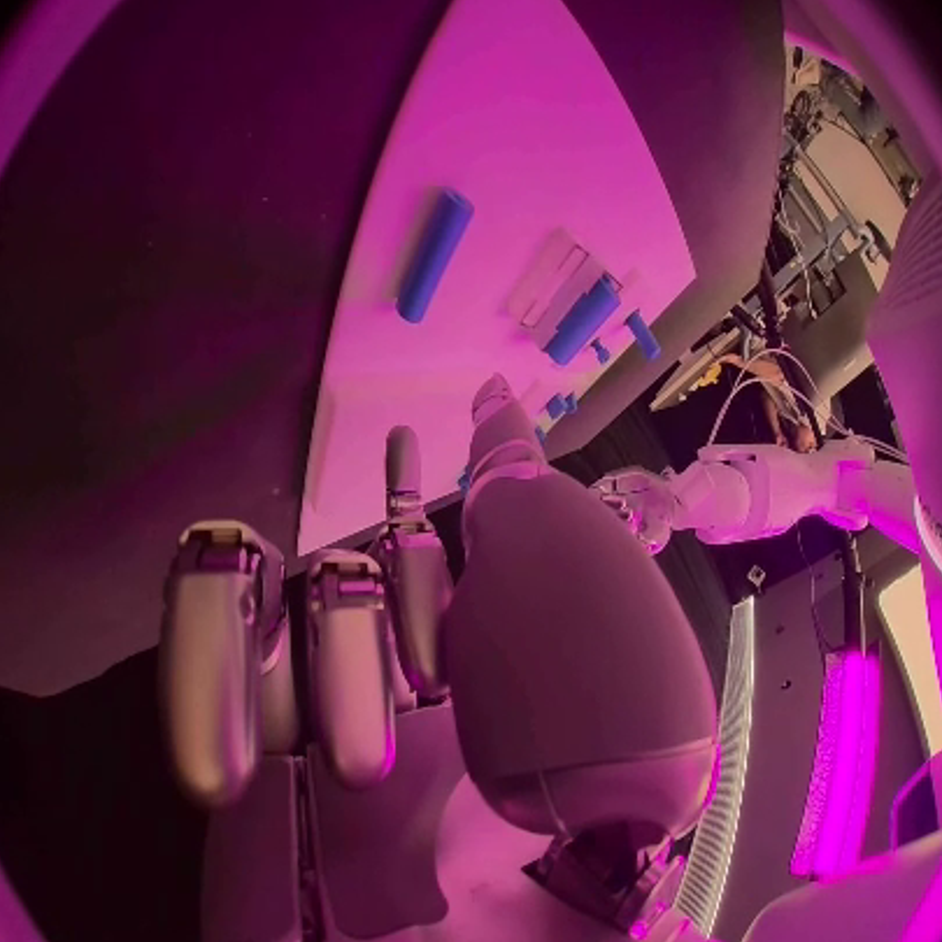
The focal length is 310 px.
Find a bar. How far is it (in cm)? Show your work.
Location: (436, 252)
Opposite edges: (402, 318), (459, 196)
Size in pixels = √((459 − 402)² + (318 − 196)²) = 135 px
Actual size ≈ 4.9 cm
Depth = focal length × actual size / size in pixels = 310 × 4.9 / 135 = 11.3 cm
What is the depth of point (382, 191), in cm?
8.7
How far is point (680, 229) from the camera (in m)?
0.185
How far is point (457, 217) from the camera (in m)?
0.098
